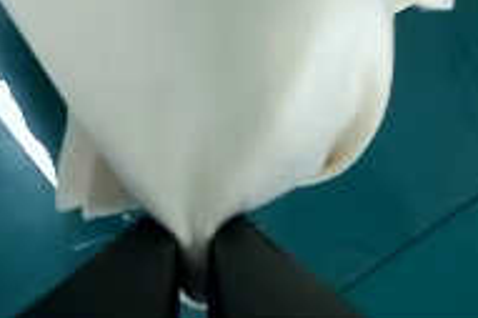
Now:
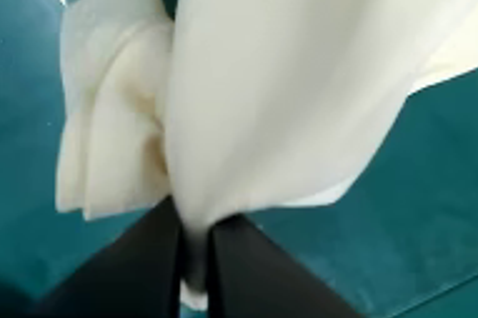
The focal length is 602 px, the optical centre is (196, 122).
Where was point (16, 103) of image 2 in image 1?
out of view
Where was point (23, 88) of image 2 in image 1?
out of view
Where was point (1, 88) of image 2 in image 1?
out of view
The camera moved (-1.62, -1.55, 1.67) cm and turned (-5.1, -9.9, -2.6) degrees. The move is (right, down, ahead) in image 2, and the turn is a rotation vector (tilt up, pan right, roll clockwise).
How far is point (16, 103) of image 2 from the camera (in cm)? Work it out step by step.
Same point in image 1: out of view, so can't triangulate
Estimated depth ≈ 32.3 cm
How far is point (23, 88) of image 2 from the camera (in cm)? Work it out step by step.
Same point in image 1: out of view, so can't triangulate
Estimated depth ≈ 32.1 cm
